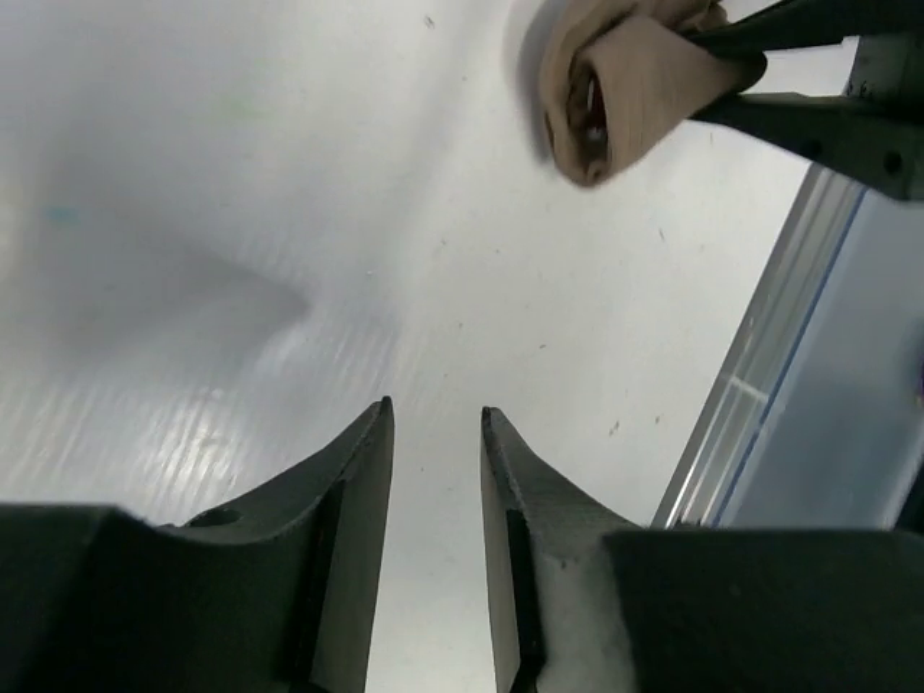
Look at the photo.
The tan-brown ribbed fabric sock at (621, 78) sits 14.2 cm from the gripper's fingertips.
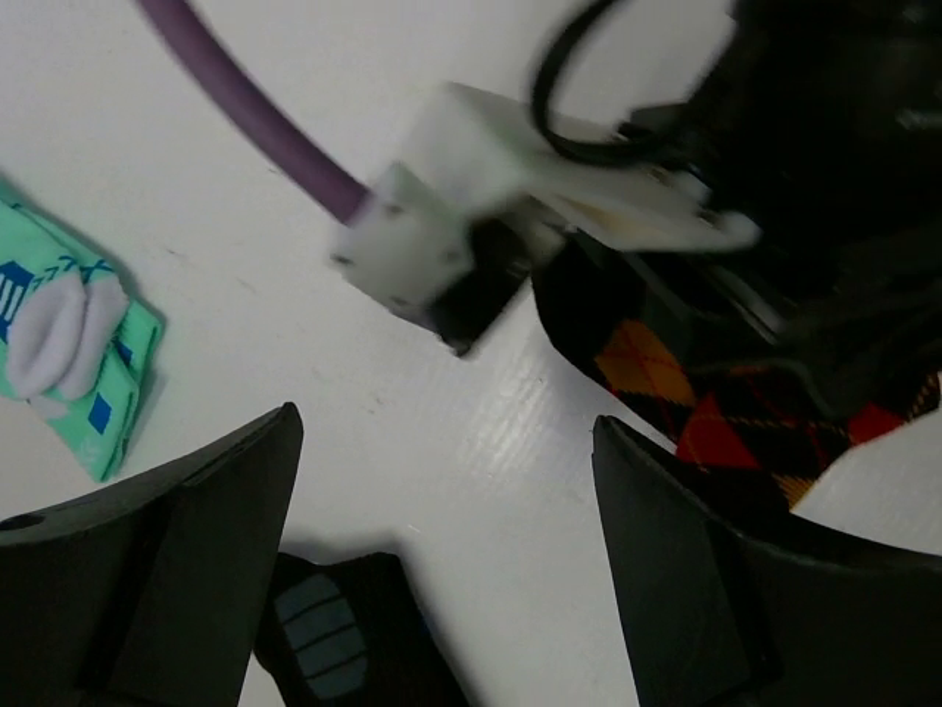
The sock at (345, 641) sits 18.8 cm from the gripper's fingertips.
